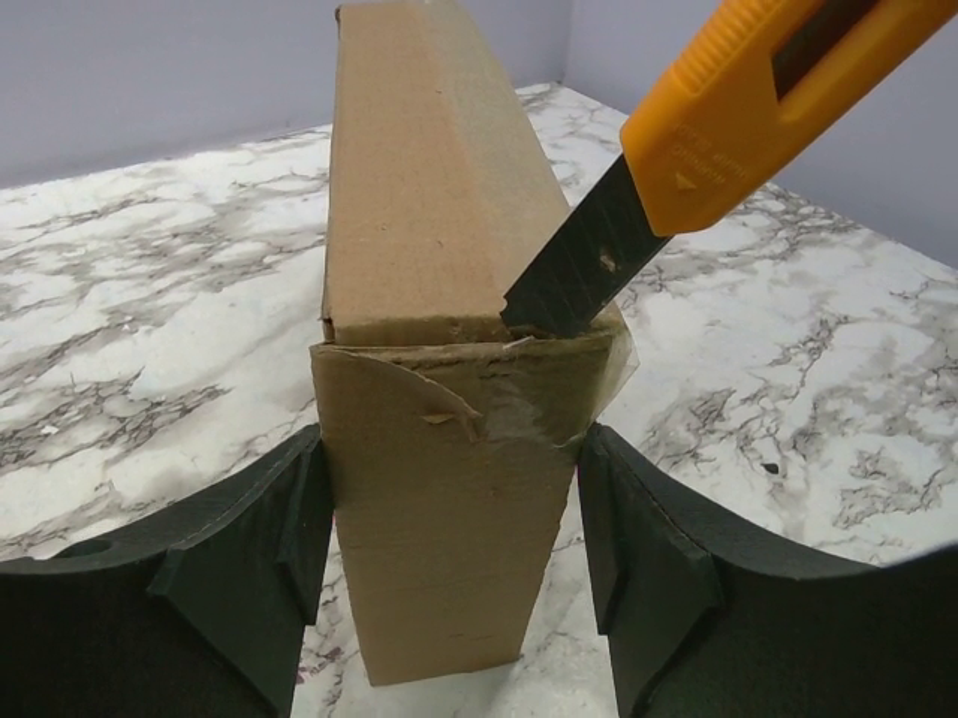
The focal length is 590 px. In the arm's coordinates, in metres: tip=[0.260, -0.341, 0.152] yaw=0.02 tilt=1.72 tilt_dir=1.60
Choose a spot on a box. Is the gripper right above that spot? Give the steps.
Box: at (454, 422)
Going straight down, the gripper lands at: (457, 440)
Error right in the image ≈ -0.001 m
Error up in the image ≈ -0.010 m, after correcting for the viewing angle (in raw pixels, the point is above the landing spot)
Image right, in the arm's axes = (cos(yaw), sin(yaw)) = (cos(0.02), sin(0.02)) = (1.000, 0.020)
Image up, in the arm's axes = (-sin(yaw), cos(yaw)) = (-0.020, 1.000)
Move = error right × image right + error up × image up = -0.001 × (1.000, 0.020) + (-0.010) × (-0.020, 1.000) = (-0.001, -0.010) m
New position = tip + move = (0.260, -0.341) + (-0.001, -0.010) = (0.259, -0.351) m
Length of the move = √((-0.001)² + (-0.010)²) = 0.010 m
Lined up (within 0.02 m)? 0.010 < 0.02, so yes
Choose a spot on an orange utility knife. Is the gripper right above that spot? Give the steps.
Orange utility knife: at (773, 71)
Going straight down, the gripper lands at: (457, 440)
Error right in the image ≈ 0.037 m
Error up in the image ≈ -0.020 m, after correcting for the viewing angle (in raw pixels, the point is above the landing spot)
Image right, in the arm's axes = (cos(yaw), sin(yaw)) = (cos(0.02), sin(0.02)) = (1.000, 0.020)
Image up, in the arm's axes = (-sin(yaw), cos(yaw)) = (-0.020, 1.000)
Move = error right × image right + error up × image up = 0.037 × (1.000, 0.020) + (-0.020) × (-0.020, 1.000) = (0.037, -0.019) m
New position = tip + move = (0.260, -0.341) + (0.037, -0.019) = (0.297, -0.360) m
Length of the move = √(0.037² + (-0.019)²) = 0.042 m
Lined up (within 0.02 m)? 0.042 ≥ 0.02, so no
